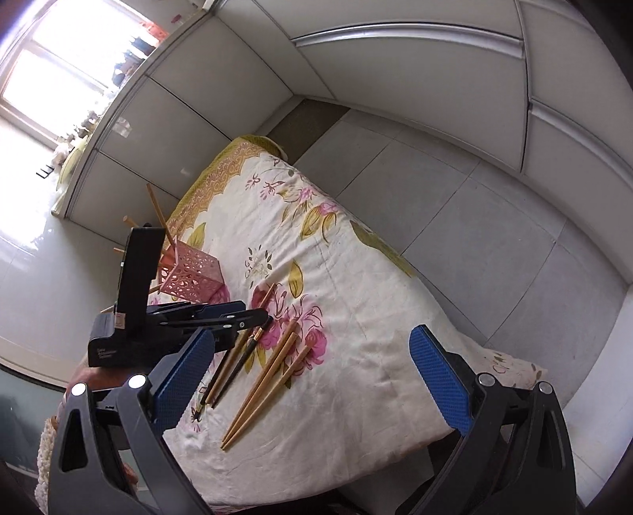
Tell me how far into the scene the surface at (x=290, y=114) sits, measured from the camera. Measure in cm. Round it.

Looks like 115 centimetres.

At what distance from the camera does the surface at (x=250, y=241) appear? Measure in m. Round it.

That's 0.41 metres.

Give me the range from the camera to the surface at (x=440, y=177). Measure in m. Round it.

That's 0.58 metres.

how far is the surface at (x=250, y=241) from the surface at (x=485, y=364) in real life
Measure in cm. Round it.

38 centimetres or so.

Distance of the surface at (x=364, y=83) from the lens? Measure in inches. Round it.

It's 23 inches away.

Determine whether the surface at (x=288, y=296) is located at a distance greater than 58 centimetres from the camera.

No

